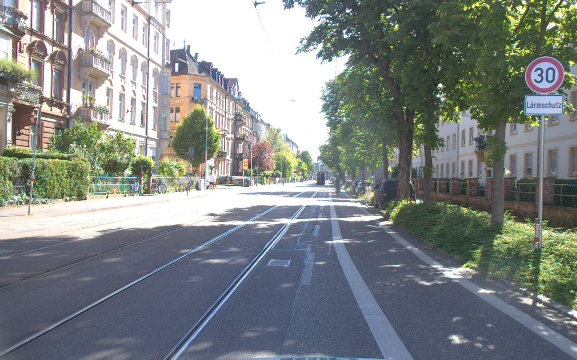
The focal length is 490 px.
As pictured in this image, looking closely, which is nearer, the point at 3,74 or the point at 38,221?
the point at 38,221

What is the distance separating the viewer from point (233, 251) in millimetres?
9614

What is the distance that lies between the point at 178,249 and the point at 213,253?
746mm

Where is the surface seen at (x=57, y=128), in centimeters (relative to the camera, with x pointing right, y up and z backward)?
(-1647, 324, -3386)

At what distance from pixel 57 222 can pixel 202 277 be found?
910cm

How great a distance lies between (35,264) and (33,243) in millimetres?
2557

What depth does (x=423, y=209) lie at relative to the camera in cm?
1522

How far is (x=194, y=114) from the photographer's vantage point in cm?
5808

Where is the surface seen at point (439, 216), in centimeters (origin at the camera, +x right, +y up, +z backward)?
(399, -103, -1328)

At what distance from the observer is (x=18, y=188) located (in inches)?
770

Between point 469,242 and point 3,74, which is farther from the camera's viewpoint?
point 3,74

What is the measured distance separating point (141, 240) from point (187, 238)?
103 centimetres

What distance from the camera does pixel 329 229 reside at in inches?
545

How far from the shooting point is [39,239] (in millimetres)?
10544

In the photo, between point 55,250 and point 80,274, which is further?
point 55,250

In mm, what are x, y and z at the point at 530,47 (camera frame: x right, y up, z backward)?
(4863, 2540, -9945)

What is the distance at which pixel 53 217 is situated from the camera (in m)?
16.2

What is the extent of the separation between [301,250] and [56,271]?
4665mm

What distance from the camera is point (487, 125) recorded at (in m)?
10.8

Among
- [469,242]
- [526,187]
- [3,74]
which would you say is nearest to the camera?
[469,242]

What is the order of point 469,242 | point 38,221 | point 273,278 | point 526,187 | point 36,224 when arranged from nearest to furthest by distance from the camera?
point 273,278, point 469,242, point 36,224, point 38,221, point 526,187

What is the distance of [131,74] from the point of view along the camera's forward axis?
44.9m

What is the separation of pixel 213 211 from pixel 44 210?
20.0 ft
